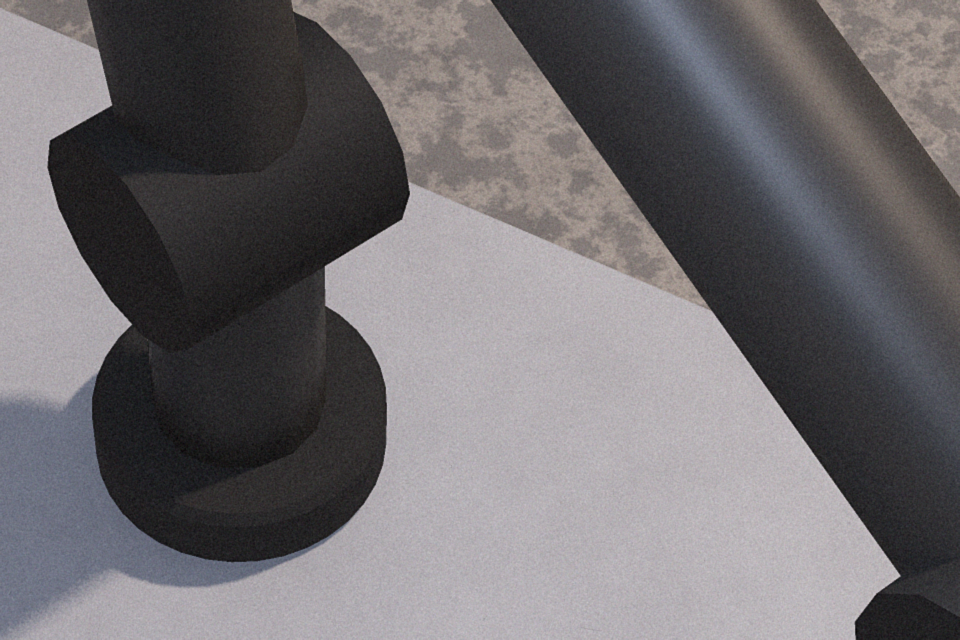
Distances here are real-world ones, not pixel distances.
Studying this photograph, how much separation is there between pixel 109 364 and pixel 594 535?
0.21 metres

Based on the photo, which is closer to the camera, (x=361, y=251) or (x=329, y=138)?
(x=329, y=138)

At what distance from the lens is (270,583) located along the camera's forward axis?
1.29 meters

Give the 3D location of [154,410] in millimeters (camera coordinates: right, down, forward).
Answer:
(-134, 37, 1292)

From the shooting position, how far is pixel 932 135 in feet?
7.99

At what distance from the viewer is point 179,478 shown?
4.176 ft

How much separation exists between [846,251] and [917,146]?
1.71 inches

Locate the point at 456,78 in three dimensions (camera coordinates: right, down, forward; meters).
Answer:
(-0.018, -0.189, 2.453)

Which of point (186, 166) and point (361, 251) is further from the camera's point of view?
point (361, 251)

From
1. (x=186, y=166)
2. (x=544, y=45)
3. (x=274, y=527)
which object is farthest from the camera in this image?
(x=274, y=527)

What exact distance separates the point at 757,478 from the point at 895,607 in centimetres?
51.7

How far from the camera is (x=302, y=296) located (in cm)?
120.5

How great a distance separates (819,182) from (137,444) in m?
0.53

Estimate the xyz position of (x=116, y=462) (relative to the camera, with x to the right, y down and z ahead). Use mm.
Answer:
(-148, 58, 1278)

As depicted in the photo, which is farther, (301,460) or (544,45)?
(301,460)

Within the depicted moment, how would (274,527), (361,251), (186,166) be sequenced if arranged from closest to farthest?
1. (186,166)
2. (274,527)
3. (361,251)

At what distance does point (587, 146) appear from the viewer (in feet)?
7.93

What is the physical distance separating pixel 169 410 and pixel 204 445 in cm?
2.0

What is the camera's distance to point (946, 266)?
811 millimetres

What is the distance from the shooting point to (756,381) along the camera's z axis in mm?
1353

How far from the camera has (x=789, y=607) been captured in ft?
4.22

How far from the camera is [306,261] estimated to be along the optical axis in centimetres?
116.6

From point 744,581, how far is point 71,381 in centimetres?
29.9
